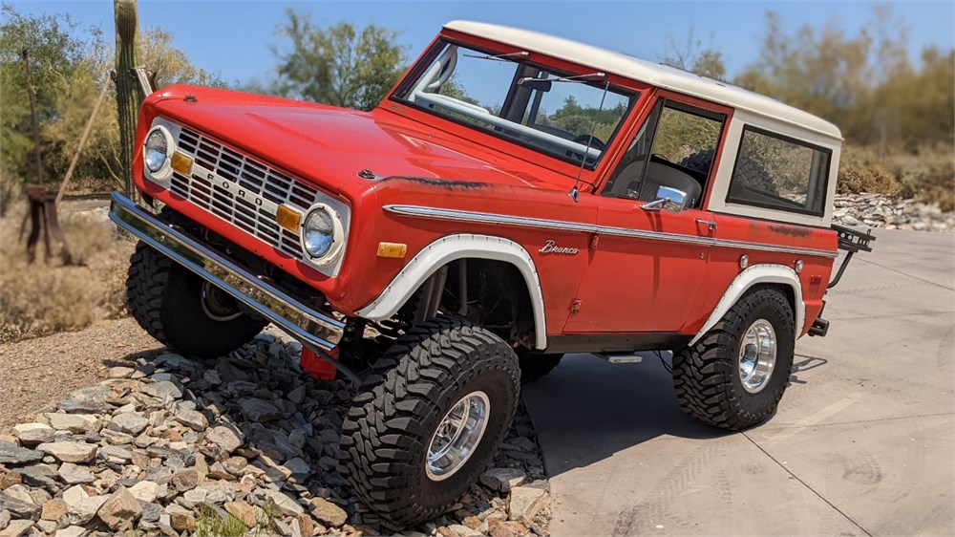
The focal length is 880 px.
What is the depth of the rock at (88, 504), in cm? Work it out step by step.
Edge pixels: (62, 497), (108, 497)
True size ~ 18.1 cm
Size in pixels = 108 - 62 = 46 px
Depth = focal length * true size / size in pixels = 880 * 18.1 / 46 = 346.3 cm
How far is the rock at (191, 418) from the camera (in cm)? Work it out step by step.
Edge pixels: (175, 411), (207, 425)
True size ~ 16.7 cm
Size in pixels = sqrt((207 - 175)**2 + (425 - 411)**2) = 35 px
Depth = focal length * true size / size in pixels = 880 * 16.7 / 35 = 419.9 cm
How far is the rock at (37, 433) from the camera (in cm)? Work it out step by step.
Edge pixels: (14, 435), (55, 432)
True size ~ 17.8 cm
Size in pixels = sqrt((55 - 14)**2 + (435 - 432)**2) = 41 px
Depth = focal length * true size / size in pixels = 880 * 17.8 / 41 = 382.0 cm
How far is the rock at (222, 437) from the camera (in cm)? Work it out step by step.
Edge pixels: (209, 428), (239, 447)
True size ~ 16.8 cm
Size in pixels = sqrt((239 - 209)**2 + (447 - 428)**2) = 36 px
Depth = focal length * true size / size in pixels = 880 * 16.8 / 36 = 410.7 cm
